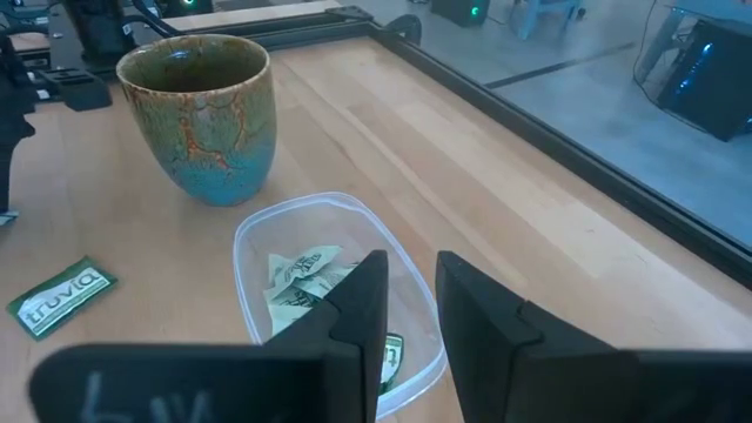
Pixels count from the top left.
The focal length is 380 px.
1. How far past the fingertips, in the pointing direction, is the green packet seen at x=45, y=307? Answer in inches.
4.3 in.
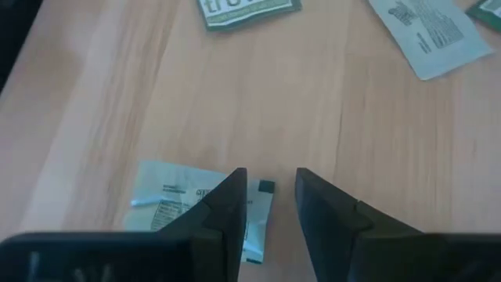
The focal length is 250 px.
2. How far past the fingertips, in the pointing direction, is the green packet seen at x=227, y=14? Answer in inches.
2.1 in.
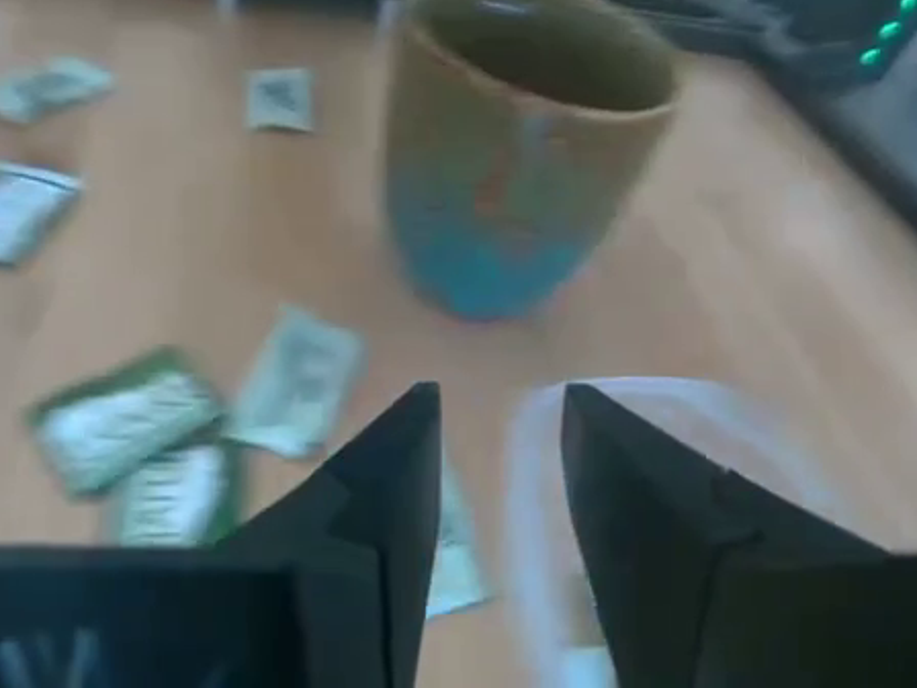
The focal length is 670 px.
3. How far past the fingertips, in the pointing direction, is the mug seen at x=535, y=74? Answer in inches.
7.2 in.
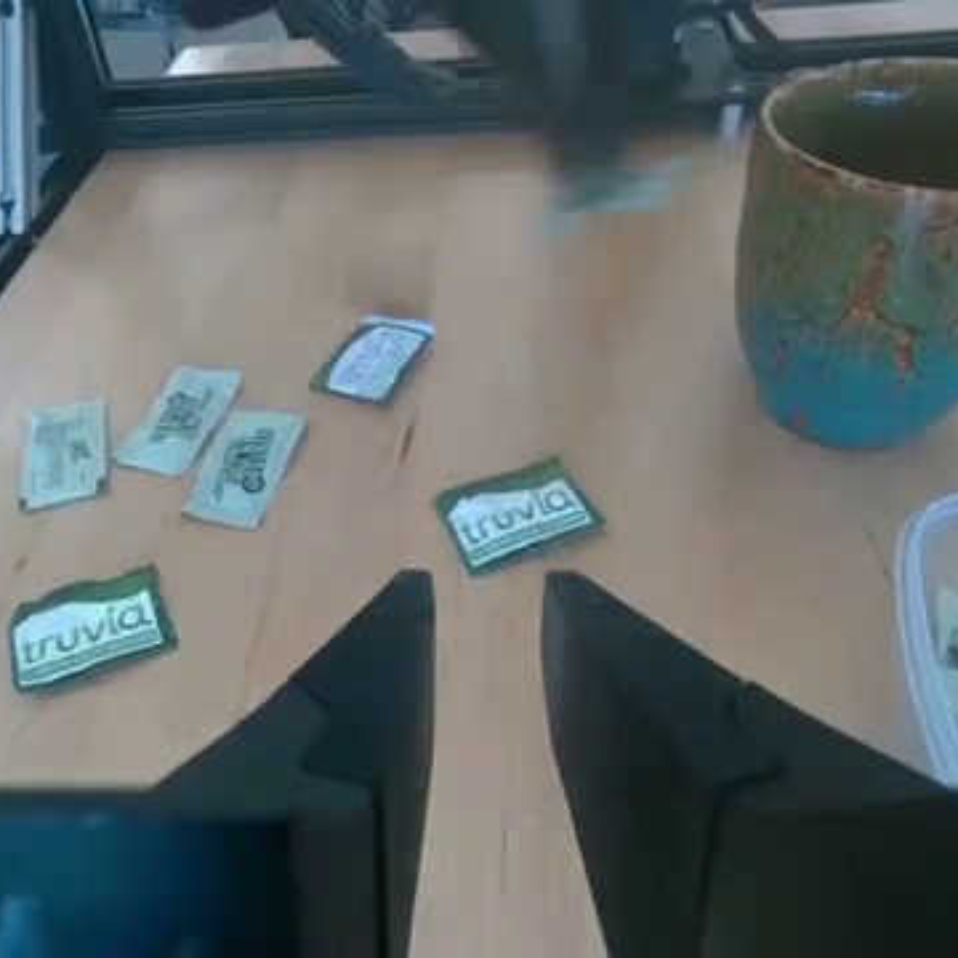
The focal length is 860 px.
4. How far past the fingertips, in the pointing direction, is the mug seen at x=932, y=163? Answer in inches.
8.8 in.
